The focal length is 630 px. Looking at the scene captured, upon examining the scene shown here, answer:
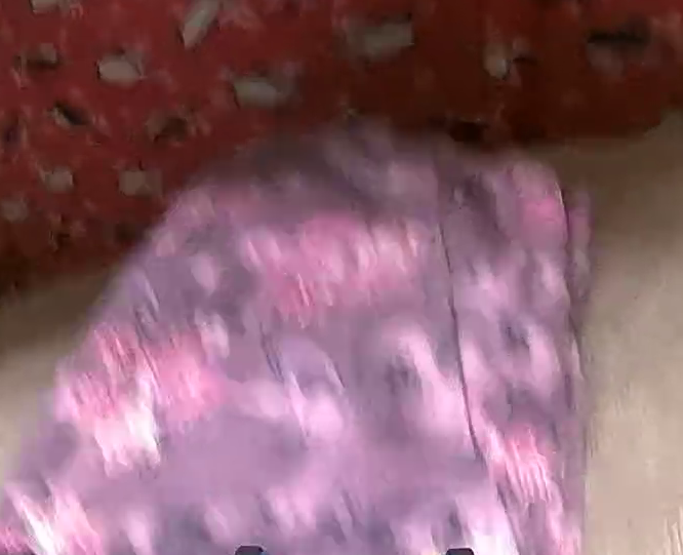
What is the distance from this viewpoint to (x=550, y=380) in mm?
178

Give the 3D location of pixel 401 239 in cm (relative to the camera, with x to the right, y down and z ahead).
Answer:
(2.1, -1.4, 22.5)

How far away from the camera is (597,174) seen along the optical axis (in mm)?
273

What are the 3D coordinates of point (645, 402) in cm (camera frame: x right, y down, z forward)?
(9.2, 3.5, 17.1)

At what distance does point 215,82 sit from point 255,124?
4.0cm

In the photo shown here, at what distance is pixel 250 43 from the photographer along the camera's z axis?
14.68 inches

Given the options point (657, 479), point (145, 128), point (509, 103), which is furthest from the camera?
point (145, 128)

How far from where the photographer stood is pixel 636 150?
27.7 cm

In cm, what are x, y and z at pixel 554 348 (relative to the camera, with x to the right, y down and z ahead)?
(6.6, 2.1, 18.8)

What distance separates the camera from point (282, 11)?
353 millimetres

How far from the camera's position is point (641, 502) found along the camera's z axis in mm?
148

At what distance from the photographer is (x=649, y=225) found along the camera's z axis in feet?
0.761

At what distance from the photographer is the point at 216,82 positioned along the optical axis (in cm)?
39.7

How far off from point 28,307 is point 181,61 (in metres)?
0.223

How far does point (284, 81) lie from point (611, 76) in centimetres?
19.6

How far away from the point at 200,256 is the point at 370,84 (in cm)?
17.5

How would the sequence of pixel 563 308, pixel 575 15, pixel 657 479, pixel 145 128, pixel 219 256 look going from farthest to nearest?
pixel 145 128
pixel 575 15
pixel 219 256
pixel 563 308
pixel 657 479

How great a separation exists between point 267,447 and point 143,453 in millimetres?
44

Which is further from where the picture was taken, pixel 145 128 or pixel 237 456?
pixel 145 128

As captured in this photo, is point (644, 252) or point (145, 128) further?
point (145, 128)

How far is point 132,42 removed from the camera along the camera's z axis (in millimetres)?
391

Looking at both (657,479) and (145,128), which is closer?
(657,479)

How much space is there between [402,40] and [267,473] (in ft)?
0.880
